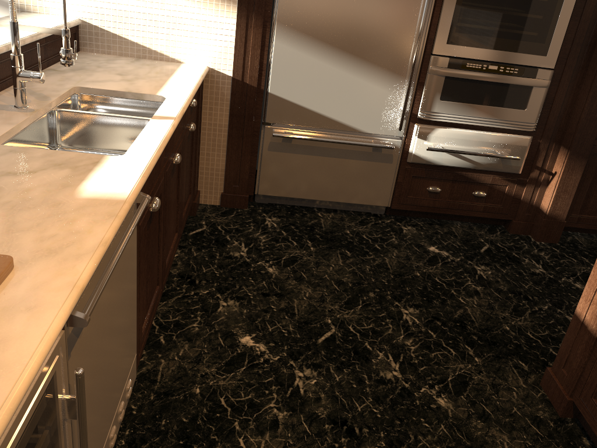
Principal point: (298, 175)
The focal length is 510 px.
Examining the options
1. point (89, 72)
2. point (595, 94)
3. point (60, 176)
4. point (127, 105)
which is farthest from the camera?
point (595, 94)

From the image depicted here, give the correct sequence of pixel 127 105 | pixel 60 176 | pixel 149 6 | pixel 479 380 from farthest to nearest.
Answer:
pixel 149 6, pixel 127 105, pixel 479 380, pixel 60 176

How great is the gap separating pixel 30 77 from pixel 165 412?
133 centimetres

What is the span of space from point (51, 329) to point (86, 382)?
1.38ft

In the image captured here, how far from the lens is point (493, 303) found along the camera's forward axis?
2.76m

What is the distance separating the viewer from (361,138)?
3.25 metres

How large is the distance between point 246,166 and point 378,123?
87 cm

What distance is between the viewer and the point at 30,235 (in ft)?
3.90

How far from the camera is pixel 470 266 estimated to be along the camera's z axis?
308cm

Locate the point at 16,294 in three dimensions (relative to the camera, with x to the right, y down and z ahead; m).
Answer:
(-0.55, 0.23, 1.00)

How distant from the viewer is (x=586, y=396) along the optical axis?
1970 mm

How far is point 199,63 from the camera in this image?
302cm

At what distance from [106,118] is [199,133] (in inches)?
40.0

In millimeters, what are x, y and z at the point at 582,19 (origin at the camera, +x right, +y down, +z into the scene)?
(1655, -908, 3003)

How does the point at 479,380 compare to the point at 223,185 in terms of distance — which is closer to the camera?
the point at 479,380

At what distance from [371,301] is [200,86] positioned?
1503 mm

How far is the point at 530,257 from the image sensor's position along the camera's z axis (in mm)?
3276

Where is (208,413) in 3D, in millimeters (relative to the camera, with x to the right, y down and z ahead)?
(-330, 875, 1888)

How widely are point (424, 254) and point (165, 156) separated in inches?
70.3

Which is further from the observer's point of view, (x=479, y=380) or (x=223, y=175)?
(x=223, y=175)

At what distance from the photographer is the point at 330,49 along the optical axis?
119 inches

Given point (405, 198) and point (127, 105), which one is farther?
point (405, 198)

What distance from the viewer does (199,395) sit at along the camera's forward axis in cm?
196
